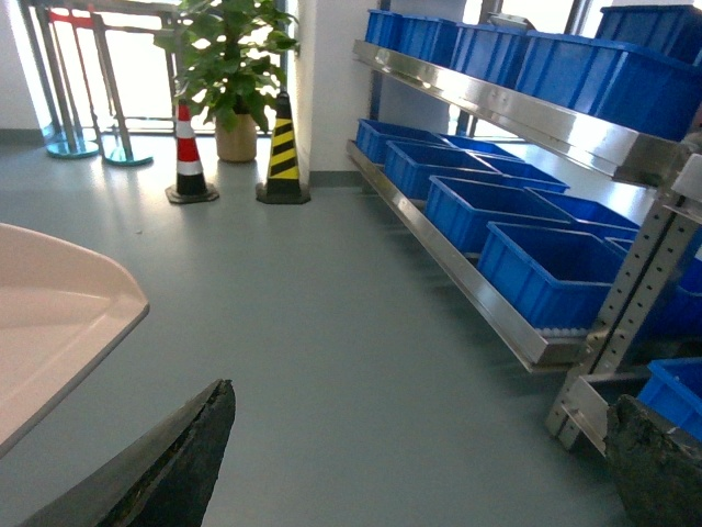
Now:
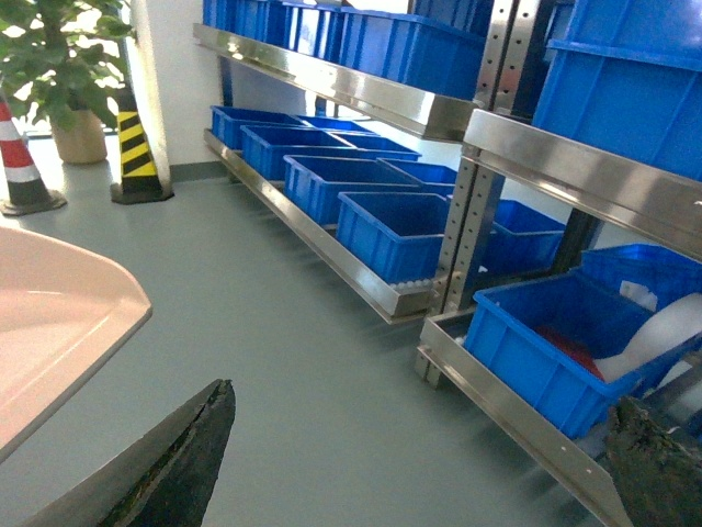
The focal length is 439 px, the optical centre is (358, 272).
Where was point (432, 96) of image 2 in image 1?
[635, 134]
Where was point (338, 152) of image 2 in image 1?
[483, 176]
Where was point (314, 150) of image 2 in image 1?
[459, 173]
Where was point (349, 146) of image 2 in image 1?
[493, 171]
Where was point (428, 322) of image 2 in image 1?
[579, 380]
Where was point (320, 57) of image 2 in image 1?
[492, 81]
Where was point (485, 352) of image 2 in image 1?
hidden
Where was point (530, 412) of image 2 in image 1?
out of view
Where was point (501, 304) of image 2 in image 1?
[682, 380]
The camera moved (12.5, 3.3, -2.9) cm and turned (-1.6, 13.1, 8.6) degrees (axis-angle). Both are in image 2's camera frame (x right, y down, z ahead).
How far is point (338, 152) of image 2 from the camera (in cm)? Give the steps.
In image 1: (483, 176)
Lens distortion: small
Without the rotation = (483, 176) rotated by (1.6, -13.1, -8.6) degrees = (364, 157)
Parallax in x = 364 - 338 = 26 px
Pixels from centre = 364 - 358 = 6 px
Depth = (focal length * move right - pixels from centre * move ahead) / parallax = (439 * 12.5 - 6 * (-2.9)) / 26 = (5487.5 - (-17.4)) / 26 = 5504.9 / 26 = 211.7 cm
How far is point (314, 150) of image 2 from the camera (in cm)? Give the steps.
In image 1: (459, 173)
Lens distortion: small
Without the rotation = (459, 173) rotated by (1.6, -13.1, -8.6) degrees = (341, 156)
Parallax in x = 341 - 314 = 27 px
Pixels from centre = 341 - 358 = -17 px
Depth = (focal length * move right - pixels from centre * move ahead) / parallax = (439 * 12.5 - (-17) * (-2.9)) / 27 = (5487.5 - 49.3) / 27 = 5438.2 / 27 = 201.4 cm
